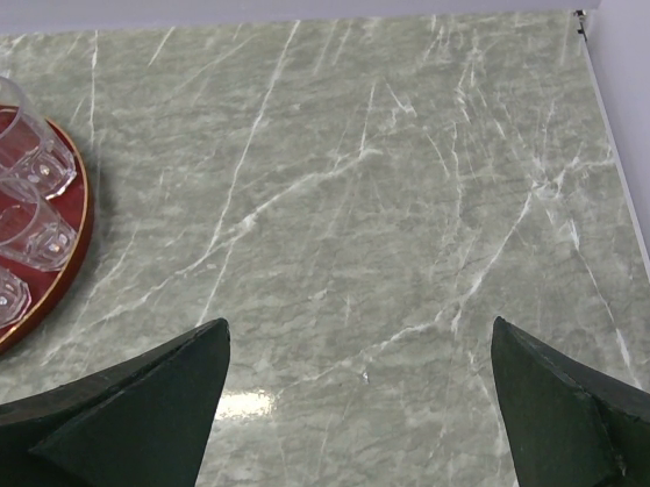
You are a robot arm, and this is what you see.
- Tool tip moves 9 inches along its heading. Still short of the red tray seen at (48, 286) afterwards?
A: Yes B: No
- B
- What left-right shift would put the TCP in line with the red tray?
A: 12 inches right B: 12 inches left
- B
